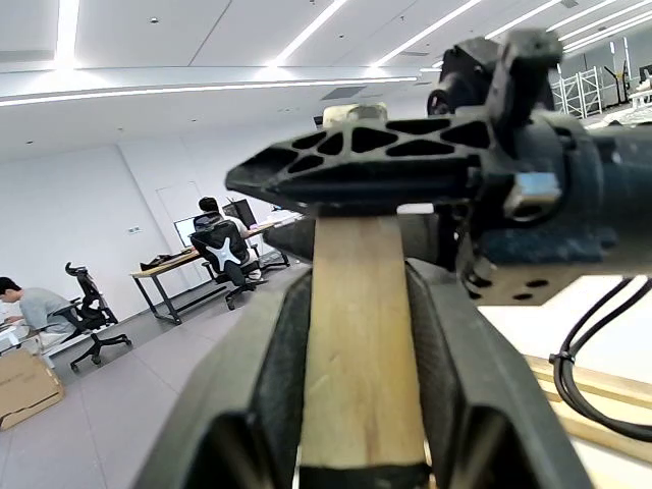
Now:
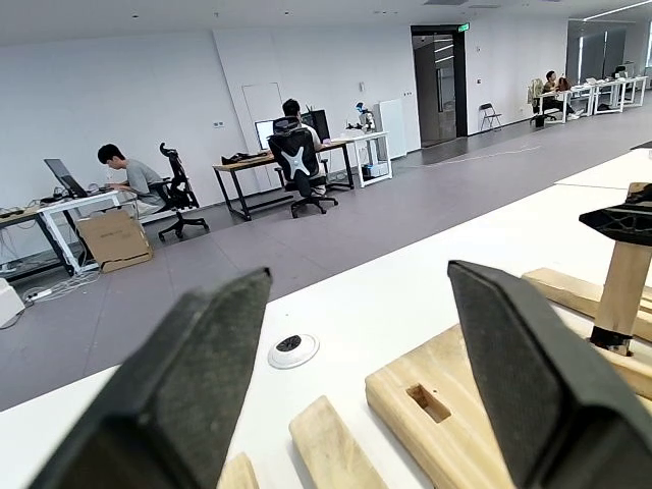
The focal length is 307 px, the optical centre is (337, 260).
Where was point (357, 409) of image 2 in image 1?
out of view
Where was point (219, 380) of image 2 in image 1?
on the gripper
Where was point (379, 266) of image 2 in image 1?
hidden
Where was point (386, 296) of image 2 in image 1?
hidden
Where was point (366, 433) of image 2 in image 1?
out of view
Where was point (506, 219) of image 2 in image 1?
hidden
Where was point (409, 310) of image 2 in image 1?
hidden
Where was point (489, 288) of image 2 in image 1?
on the gripper
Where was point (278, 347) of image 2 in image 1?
out of view
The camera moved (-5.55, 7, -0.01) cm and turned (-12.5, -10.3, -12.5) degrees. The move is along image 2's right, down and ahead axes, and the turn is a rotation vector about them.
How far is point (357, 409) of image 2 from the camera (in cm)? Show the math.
In image 1: out of view, so can't triangulate
Estimated depth ≈ 25.9 cm
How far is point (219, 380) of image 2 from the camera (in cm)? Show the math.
In image 1: it moves with the camera, so can't triangulate
Estimated depth ≈ 6.7 cm
